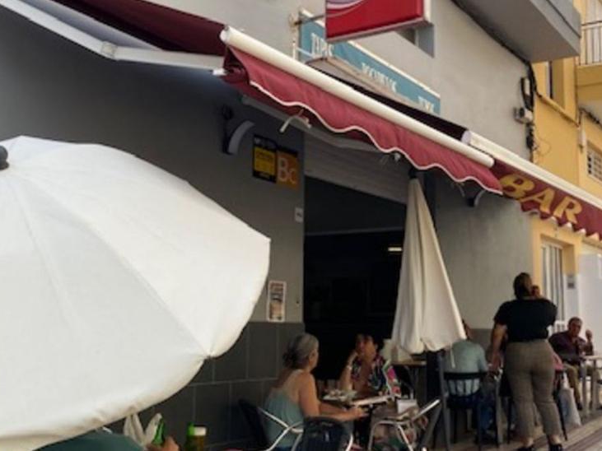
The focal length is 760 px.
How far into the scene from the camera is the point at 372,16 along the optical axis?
592cm

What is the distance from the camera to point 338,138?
246 inches

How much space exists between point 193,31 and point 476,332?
6.87 meters

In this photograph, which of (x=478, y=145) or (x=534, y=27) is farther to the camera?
(x=534, y=27)

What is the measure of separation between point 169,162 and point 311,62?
1998 mm

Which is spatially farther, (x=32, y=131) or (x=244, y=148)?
(x=244, y=148)

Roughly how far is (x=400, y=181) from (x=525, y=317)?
2348 millimetres

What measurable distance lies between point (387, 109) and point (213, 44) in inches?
49.8

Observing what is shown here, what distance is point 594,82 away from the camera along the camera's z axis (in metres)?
13.9

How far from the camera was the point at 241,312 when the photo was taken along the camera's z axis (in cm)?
302

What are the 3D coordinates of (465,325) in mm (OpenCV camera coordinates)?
(2001, 1215, 9151)

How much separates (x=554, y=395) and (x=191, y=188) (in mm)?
7176

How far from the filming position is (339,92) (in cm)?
472

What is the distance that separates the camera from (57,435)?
246 centimetres

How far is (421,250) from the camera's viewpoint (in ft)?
23.3

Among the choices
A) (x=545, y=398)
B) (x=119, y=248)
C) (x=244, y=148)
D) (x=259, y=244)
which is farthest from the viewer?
(x=545, y=398)

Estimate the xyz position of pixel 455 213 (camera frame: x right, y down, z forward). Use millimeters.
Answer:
(2031, -156, 9885)

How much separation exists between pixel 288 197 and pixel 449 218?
140 inches

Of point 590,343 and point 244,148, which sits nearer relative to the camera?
point 244,148

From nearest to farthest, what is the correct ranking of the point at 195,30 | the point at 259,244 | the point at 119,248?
the point at 119,248 < the point at 259,244 < the point at 195,30

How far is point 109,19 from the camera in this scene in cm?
485

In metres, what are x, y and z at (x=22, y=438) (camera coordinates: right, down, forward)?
(-0.87, 0.67, 2.40)

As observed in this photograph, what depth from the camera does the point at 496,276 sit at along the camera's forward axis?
10.9 metres
